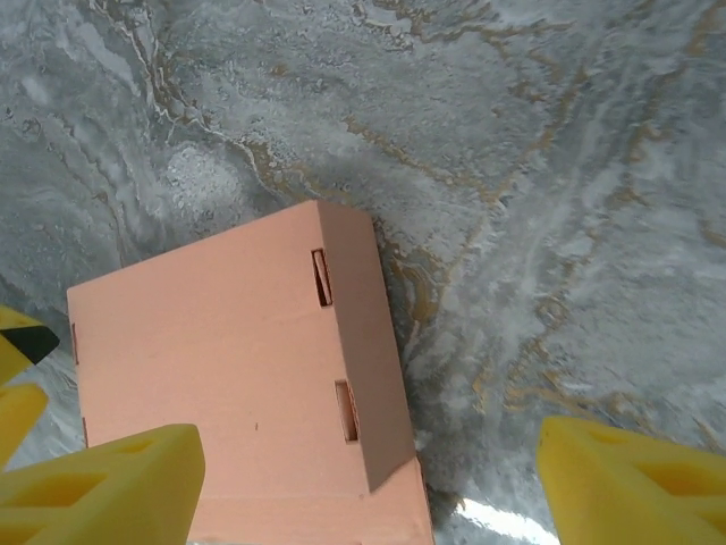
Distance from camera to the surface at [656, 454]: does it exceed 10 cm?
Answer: no
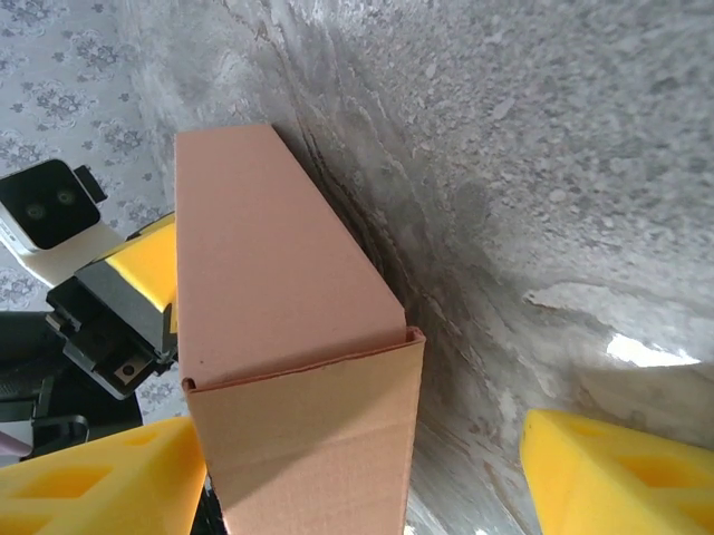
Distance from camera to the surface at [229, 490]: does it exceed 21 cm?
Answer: no
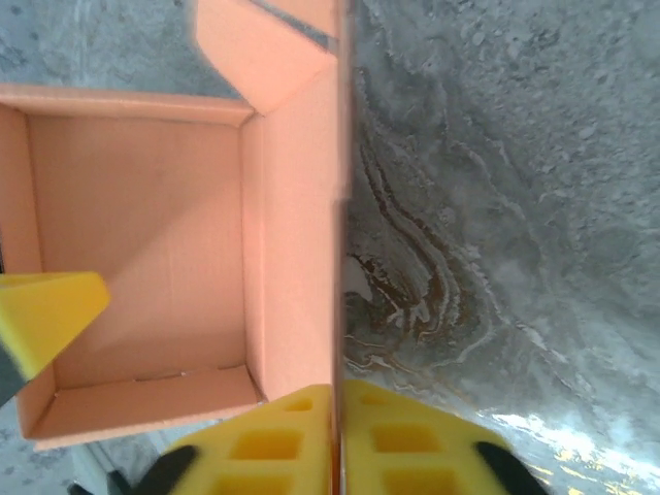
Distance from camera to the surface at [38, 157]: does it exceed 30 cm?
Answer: no
